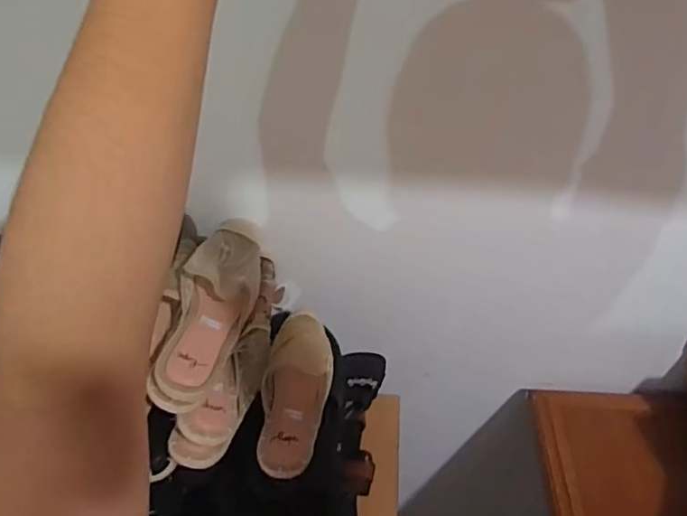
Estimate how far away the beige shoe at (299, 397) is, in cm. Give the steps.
Edge pixels: (313, 315), (273, 478)
True span across the view ≈ 20.9 cm
Apparent span = √((313 − 273)² + (478 − 315)²) = 168 px
Focal length ≈ 570 px
Depth = focal length × true span ÷ apparent span = 570 × 20.9 ÷ 168 = 70.9 cm
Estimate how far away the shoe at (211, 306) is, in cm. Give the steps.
Edge pixels: (239, 222), (175, 414)
True span across the view ≈ 24.2 cm
Apparent span = √((239 − 175)² + (414 − 222)²) = 202 px
Depth = focal length × true span ÷ apparent span = 570 × 24.2 ÷ 202 = 68.3 cm
